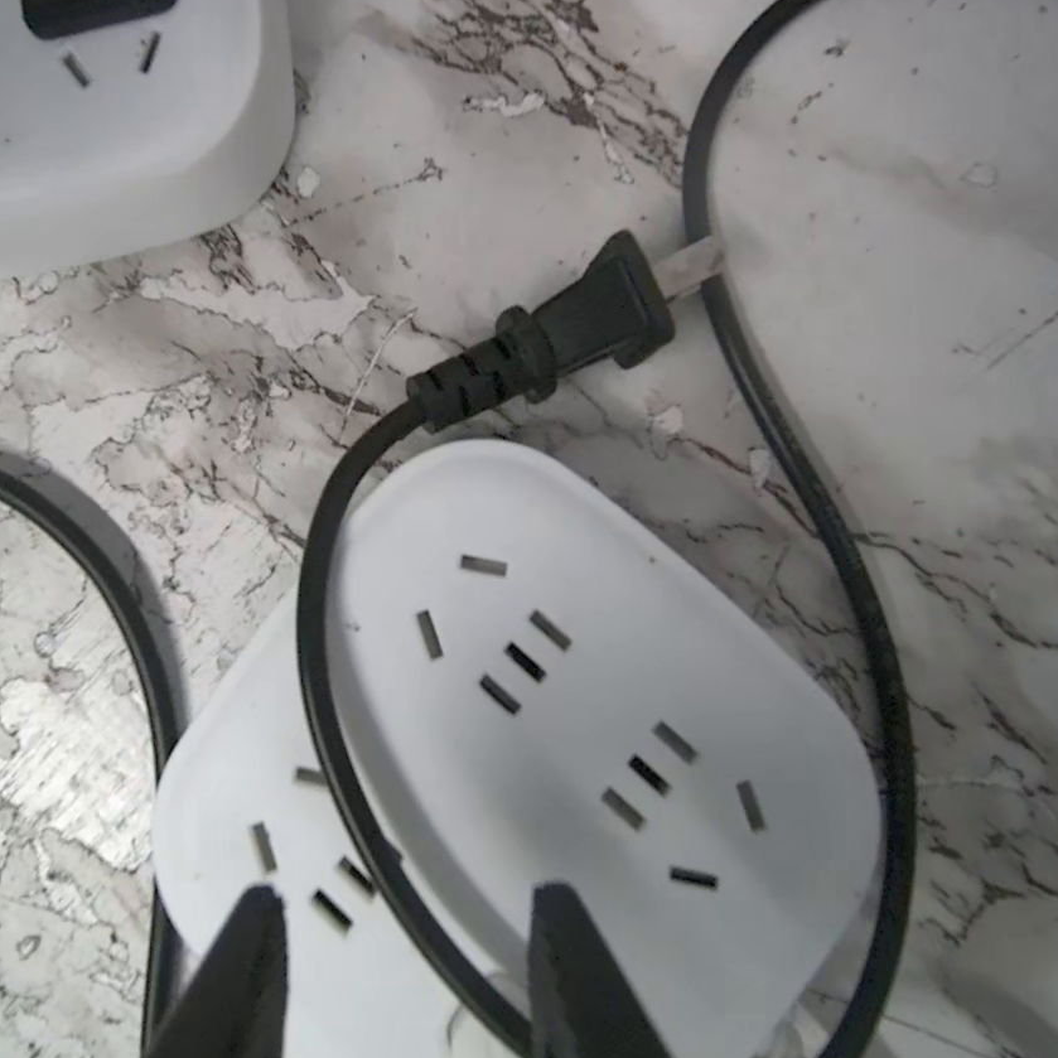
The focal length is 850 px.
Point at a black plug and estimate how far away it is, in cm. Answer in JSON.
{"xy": [607, 315], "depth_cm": 14.5}
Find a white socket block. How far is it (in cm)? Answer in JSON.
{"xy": [589, 735], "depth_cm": 13.6}
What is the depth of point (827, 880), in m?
0.131
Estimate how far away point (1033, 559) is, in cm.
15.9
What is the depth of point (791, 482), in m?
0.161
